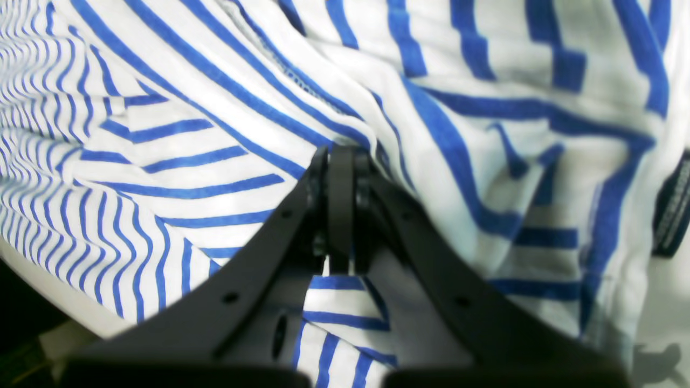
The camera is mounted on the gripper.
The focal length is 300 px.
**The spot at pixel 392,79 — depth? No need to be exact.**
4 in

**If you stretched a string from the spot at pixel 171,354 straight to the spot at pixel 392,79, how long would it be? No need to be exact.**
4 in

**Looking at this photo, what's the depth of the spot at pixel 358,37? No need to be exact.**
4 in

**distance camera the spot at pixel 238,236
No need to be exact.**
6 in

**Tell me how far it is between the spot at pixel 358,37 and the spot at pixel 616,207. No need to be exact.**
4 in

